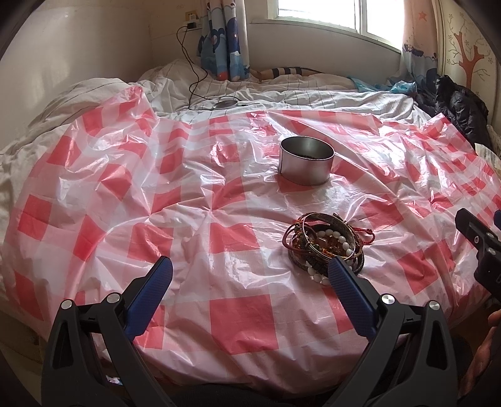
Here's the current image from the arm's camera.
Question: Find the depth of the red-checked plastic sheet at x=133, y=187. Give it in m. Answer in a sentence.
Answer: The camera sees the red-checked plastic sheet at x=133, y=187 at a depth of 0.272 m.

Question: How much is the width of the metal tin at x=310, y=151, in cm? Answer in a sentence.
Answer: To grasp the metal tin at x=310, y=151, the gripper must open about 8.9 cm.

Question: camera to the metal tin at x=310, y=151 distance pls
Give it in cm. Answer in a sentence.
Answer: Along the camera's viewing axis, the metal tin at x=310, y=151 is 35.2 cm out.

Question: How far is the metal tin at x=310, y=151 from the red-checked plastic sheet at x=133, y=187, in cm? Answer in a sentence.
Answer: Measured point to point, the metal tin at x=310, y=151 and the red-checked plastic sheet at x=133, y=187 are 32.5 cm apart.

